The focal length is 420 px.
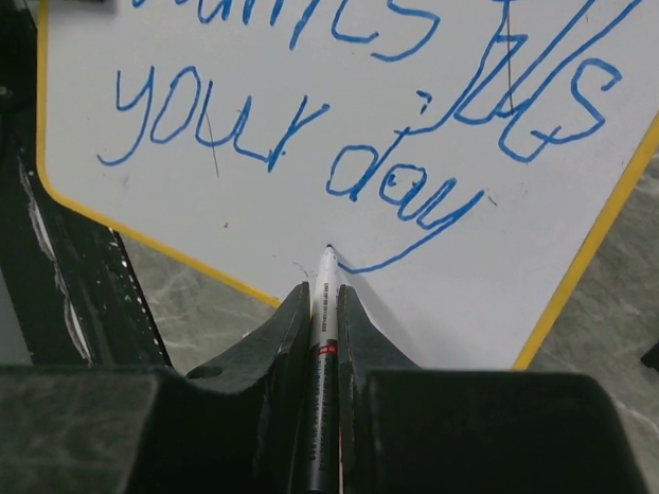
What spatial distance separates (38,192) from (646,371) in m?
0.562

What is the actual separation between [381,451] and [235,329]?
348 mm

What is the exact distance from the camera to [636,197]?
0.330 metres

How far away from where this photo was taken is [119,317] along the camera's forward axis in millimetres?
381

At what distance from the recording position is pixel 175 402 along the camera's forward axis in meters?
0.039

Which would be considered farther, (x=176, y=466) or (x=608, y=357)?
(x=608, y=357)

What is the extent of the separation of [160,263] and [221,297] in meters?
0.069

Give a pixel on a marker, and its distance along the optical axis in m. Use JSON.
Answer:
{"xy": [328, 270], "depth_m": 0.170}

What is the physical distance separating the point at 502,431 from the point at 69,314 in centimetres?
44.0

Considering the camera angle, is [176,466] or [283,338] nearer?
[176,466]

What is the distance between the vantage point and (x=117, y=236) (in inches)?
15.70

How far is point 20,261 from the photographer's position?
1.332 ft

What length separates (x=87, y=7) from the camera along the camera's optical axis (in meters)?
0.208

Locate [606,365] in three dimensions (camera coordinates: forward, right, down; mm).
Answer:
(311, 213, 91)

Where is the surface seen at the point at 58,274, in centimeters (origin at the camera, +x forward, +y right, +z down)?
(39.7, -25.6, 2.6)

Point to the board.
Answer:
[501,300]

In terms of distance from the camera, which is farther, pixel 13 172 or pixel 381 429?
pixel 13 172

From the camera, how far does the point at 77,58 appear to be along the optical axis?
0.215 metres

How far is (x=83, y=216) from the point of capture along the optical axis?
1.340 ft
